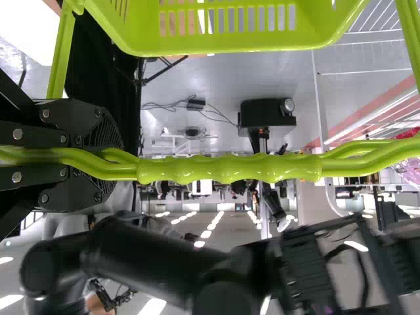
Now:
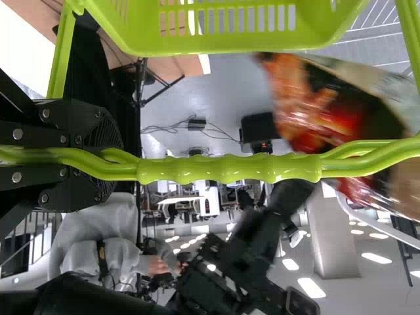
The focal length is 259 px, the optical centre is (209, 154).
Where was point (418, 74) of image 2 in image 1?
moved
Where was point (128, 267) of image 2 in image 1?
hidden
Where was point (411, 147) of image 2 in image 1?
moved
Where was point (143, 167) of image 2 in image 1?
moved
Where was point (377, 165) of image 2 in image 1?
moved
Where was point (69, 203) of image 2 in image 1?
on the gripper
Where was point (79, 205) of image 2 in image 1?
on the gripper
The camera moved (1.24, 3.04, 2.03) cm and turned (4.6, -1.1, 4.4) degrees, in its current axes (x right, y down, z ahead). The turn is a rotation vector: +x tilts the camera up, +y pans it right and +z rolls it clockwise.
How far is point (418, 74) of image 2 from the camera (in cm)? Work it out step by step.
In image 1: it moved, so can't triangulate
Estimated depth ≈ 17.8 cm
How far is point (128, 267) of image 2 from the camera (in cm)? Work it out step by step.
In image 1: hidden, so can't triangulate
Estimated depth ≈ 120.5 cm
